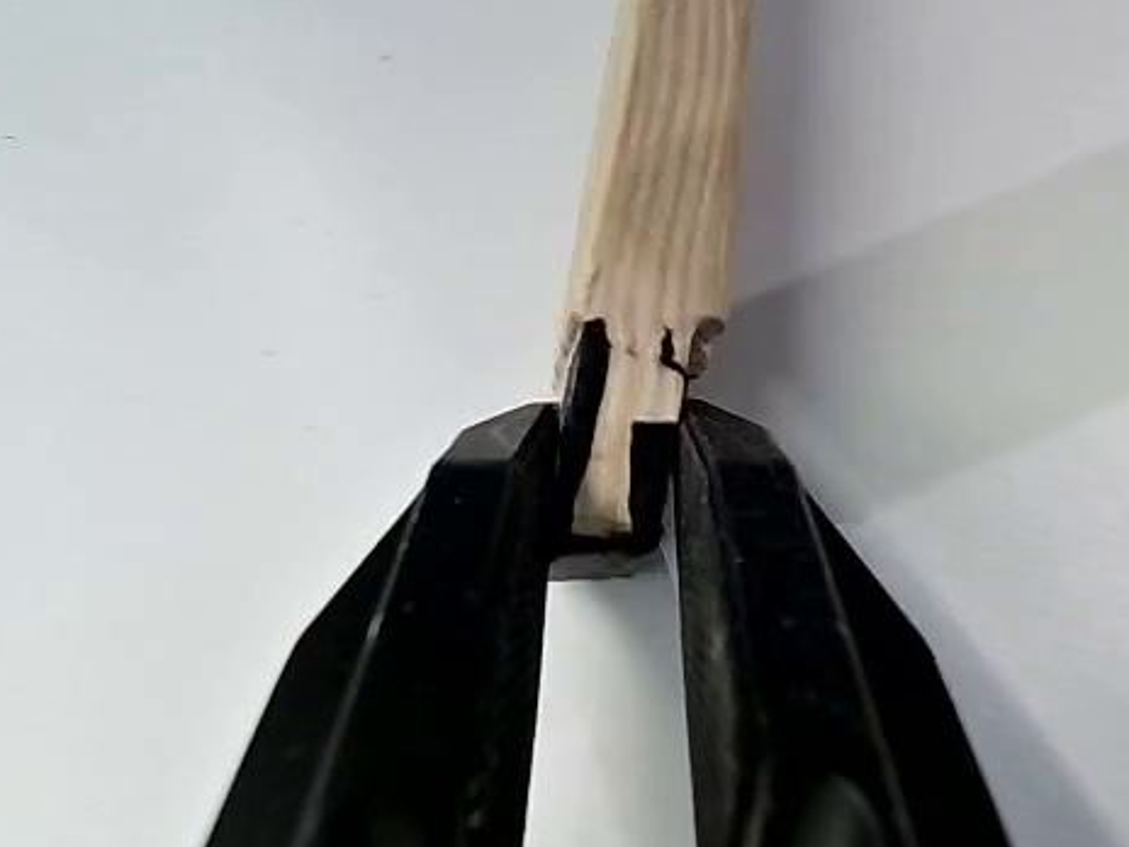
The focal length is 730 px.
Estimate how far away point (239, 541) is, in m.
0.134
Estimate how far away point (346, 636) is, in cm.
6.2
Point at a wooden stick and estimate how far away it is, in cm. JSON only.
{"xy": [655, 237], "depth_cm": 10.4}
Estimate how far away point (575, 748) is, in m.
0.103
